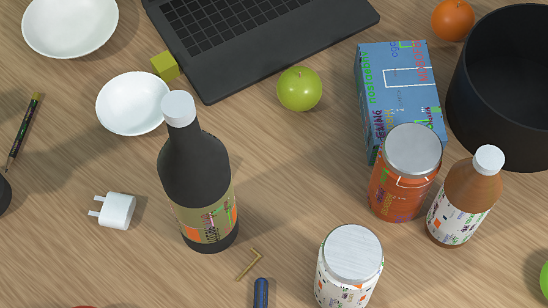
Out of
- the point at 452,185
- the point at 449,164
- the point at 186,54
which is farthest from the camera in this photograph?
the point at 186,54

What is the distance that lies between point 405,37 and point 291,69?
0.681 ft

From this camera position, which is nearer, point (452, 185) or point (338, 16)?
point (452, 185)

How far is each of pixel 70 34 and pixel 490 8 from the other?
648 millimetres

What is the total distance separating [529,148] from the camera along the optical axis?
822 mm

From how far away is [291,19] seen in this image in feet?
3.27

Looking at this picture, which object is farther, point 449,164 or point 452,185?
point 449,164

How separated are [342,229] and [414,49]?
331 millimetres

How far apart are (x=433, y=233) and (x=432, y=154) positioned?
133 millimetres

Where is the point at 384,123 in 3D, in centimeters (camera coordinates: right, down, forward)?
(14.4, -3.9, 85.3)

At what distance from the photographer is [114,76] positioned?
96.5 centimetres

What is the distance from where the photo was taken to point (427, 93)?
0.87m

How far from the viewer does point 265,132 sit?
0.92 m

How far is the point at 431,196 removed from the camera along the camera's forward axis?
34.25 inches

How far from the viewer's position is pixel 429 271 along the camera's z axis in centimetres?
82.2

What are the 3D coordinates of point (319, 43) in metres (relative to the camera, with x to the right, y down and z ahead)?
(0.068, -0.164, 0.974)

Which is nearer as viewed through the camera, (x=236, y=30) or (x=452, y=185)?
(x=452, y=185)

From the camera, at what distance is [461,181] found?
0.71 meters

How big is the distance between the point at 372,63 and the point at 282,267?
0.30 m

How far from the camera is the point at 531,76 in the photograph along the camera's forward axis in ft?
3.13

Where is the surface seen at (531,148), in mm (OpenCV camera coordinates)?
(323, -7, 821)

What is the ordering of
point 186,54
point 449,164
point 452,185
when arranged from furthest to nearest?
point 186,54 → point 449,164 → point 452,185

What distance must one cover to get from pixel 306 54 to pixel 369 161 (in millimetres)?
196
